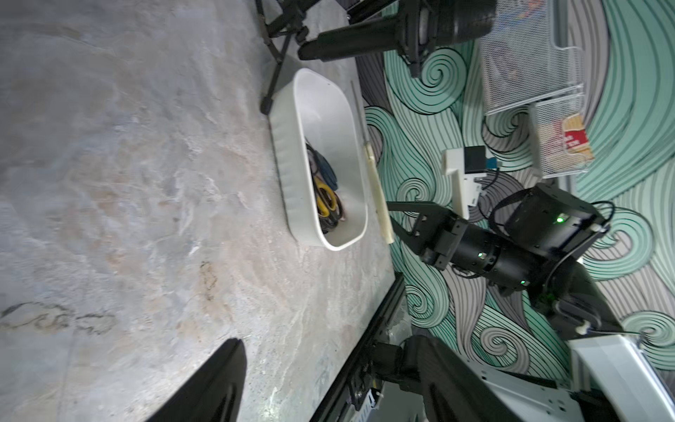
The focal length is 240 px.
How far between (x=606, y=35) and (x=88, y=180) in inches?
32.98

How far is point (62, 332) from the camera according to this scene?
0.533 ft

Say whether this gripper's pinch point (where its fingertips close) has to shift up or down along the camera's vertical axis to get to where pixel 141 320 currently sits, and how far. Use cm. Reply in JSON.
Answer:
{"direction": "down", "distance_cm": 3.2}

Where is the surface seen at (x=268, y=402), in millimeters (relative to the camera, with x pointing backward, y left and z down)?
(-295, 80, 219)

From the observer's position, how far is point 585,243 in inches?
9.87

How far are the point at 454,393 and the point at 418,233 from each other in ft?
0.85

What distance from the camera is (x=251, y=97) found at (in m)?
0.32

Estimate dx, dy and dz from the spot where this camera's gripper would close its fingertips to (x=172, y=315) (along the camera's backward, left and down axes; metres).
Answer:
(-0.123, 0.148, 0.036)

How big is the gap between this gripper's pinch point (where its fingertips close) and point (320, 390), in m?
0.35

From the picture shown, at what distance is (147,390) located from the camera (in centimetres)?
19.7

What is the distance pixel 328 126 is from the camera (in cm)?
44.1

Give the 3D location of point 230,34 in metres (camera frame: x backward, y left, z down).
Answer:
(-0.304, 0.132, -0.217)

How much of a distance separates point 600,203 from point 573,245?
0.42 metres

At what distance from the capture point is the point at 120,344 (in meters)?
0.19

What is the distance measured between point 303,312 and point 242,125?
0.27 meters

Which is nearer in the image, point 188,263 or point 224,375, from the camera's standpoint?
point 224,375

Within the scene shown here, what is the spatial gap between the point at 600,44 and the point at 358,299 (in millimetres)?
685

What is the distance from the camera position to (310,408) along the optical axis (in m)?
0.35

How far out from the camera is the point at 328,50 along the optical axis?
1.017ft

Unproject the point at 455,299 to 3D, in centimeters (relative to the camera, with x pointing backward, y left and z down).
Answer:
(-72.1, -37.4, 24.1)

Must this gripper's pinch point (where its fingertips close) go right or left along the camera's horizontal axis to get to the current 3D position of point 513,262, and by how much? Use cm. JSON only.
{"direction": "right", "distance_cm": 22.1}

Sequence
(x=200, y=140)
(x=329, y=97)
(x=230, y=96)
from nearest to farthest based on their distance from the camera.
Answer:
(x=200, y=140)
(x=230, y=96)
(x=329, y=97)

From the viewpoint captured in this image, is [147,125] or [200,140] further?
[200,140]

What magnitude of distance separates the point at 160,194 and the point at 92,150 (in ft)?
0.18

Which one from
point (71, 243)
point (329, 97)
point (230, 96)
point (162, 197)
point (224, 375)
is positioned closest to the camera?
point (224, 375)

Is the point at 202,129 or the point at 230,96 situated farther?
the point at 230,96

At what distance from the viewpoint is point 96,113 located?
189 mm
